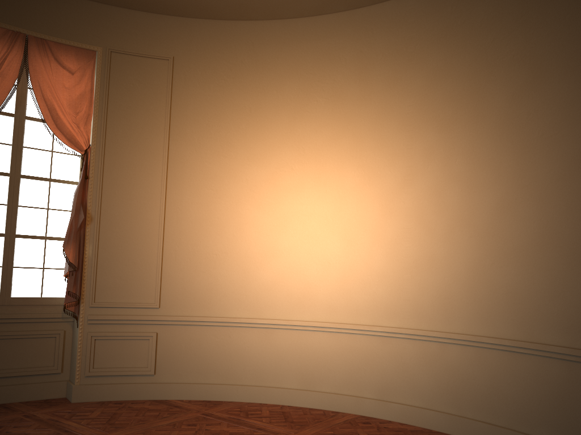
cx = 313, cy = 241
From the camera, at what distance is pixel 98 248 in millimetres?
5322

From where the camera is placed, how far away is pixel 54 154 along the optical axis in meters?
5.39

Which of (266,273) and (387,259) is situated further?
(266,273)

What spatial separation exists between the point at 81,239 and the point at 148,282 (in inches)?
31.8

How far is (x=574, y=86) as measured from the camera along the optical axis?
3799 mm

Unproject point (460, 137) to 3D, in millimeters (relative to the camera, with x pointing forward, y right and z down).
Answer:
(4632, 1355, -948)

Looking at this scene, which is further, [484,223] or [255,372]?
[255,372]

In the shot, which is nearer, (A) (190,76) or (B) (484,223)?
(B) (484,223)

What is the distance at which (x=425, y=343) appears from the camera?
15.4 feet

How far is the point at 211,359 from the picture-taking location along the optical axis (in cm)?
545

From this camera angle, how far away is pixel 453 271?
180 inches

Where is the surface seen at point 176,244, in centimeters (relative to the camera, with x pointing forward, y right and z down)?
(553, -150, 4)

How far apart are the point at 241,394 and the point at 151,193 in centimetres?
239

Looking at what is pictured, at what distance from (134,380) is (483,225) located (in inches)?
152

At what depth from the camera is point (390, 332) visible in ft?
16.1

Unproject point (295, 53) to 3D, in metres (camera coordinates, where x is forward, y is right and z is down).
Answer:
(5.63, -0.21, -2.10)

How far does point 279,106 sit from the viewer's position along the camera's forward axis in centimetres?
562

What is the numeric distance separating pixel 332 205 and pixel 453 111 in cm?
152

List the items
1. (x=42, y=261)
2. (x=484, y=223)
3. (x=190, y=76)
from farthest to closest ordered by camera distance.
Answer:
(x=190, y=76) → (x=42, y=261) → (x=484, y=223)

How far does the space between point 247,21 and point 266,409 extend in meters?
4.28

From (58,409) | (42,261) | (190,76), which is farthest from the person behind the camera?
(190,76)

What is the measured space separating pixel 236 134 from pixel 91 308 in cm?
243

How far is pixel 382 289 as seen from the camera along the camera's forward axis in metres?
5.02
